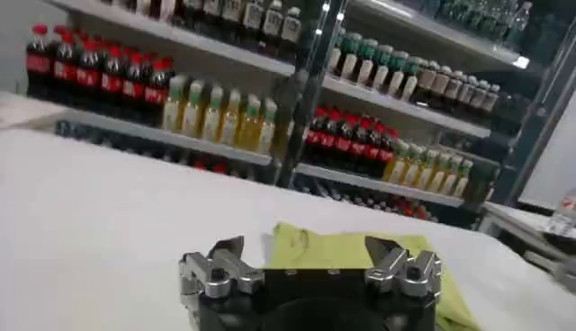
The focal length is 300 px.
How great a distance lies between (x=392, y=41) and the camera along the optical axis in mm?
1409

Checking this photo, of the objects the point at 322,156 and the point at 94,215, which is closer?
the point at 94,215

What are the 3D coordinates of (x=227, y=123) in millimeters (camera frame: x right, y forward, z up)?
(-236, 1141, 176)

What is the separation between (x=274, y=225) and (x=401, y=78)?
3.321 feet

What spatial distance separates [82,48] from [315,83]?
80.0 centimetres

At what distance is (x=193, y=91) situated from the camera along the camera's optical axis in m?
1.091

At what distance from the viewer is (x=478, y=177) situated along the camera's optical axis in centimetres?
142.0

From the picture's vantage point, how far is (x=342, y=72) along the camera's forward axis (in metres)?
1.210

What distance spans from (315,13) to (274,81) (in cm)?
40.4

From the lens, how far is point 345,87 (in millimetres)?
1191

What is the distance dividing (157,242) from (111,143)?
3.295ft

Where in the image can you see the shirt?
(360,262)

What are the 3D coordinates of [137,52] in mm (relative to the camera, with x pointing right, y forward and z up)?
(-547, 1065, 422)

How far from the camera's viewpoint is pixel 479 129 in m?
1.386

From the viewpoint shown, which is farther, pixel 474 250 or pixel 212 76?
pixel 212 76

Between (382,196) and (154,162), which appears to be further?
(382,196)

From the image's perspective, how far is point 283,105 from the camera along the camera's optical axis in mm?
1179

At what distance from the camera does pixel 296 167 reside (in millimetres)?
1223
